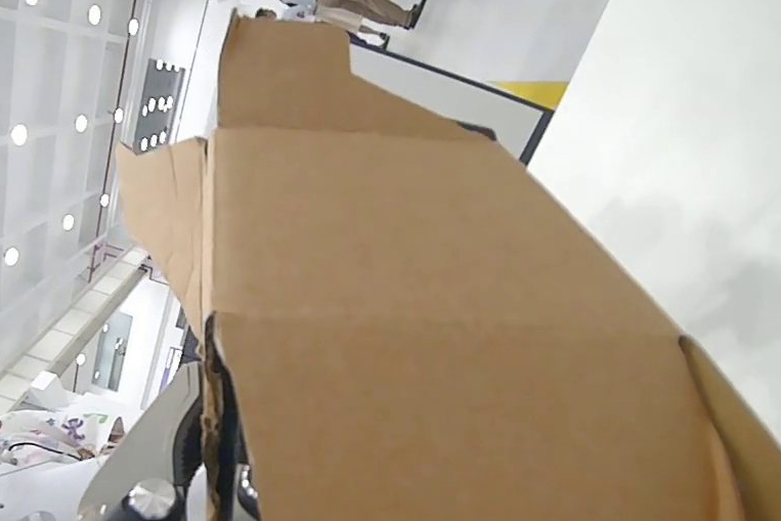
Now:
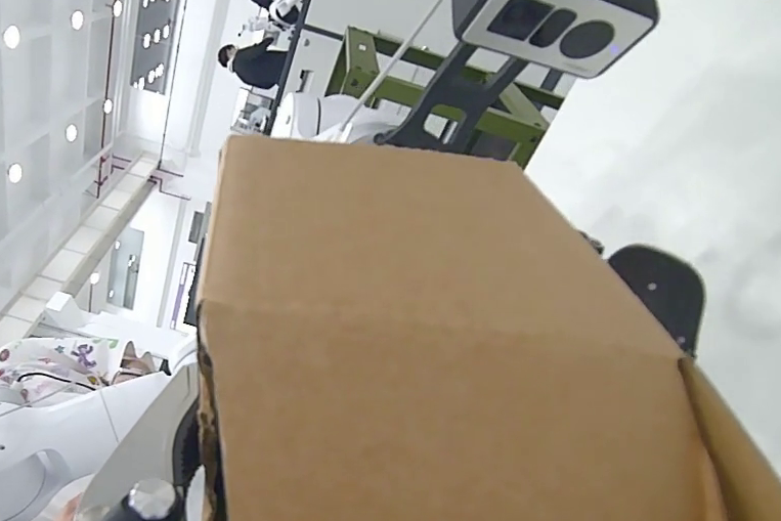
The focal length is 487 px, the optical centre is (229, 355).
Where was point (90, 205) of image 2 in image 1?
[82, 289]
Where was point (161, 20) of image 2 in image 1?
[158, 128]
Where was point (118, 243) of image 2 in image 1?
[106, 326]
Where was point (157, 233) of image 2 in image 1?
[145, 319]
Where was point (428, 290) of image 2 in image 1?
moved
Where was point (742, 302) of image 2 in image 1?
hidden
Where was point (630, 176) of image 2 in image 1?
hidden
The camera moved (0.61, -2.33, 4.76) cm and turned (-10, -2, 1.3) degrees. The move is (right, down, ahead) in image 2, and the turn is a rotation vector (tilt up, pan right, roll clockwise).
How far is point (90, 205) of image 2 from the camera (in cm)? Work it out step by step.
In image 1: (82, 289)
Lens distortion: small
Corrected for the turn = (82, 289) rotated by (10, 2, -1.3) degrees = (93, 204)
Parallax in x = 93 − 90 = 3 px, too small to triangulate
Depth by eye ≈ 654.7 cm
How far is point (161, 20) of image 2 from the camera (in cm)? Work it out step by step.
In image 1: (158, 128)
Lens distortion: too large to triangulate
Depth by eye ≈ 584.2 cm
